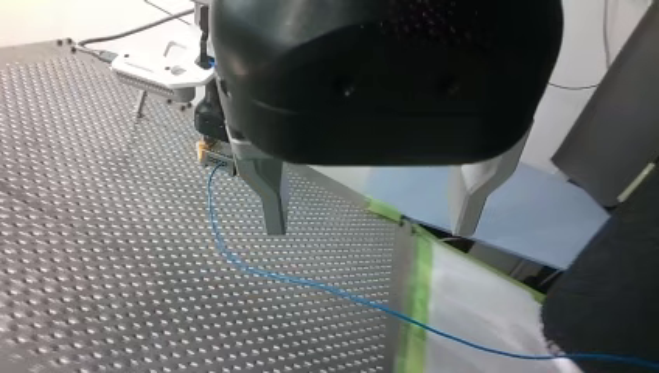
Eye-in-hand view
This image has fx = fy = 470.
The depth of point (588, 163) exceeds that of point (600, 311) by 57.0 cm.
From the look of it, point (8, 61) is 78.9 cm from the camera.
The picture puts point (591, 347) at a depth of 84.0 cm.
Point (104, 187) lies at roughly 63.7 cm from the camera.
